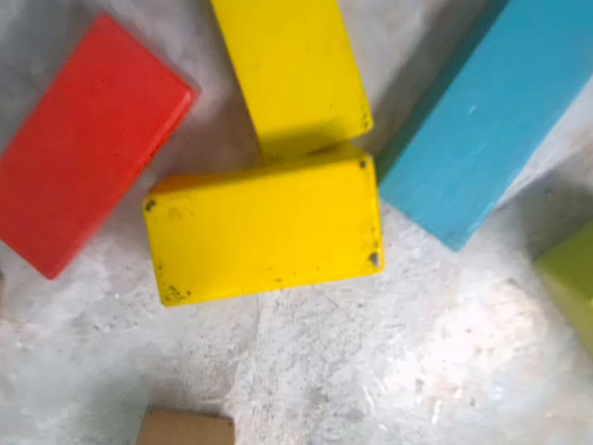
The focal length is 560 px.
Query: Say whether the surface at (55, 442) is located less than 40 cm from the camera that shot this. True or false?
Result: true
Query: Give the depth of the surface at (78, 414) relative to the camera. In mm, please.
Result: about 176 mm
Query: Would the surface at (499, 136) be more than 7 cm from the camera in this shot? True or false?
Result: true
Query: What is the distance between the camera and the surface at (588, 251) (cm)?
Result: about 16.3 cm
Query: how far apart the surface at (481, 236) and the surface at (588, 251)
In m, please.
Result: about 0.026 m
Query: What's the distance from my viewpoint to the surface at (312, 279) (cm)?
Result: about 14.2 cm
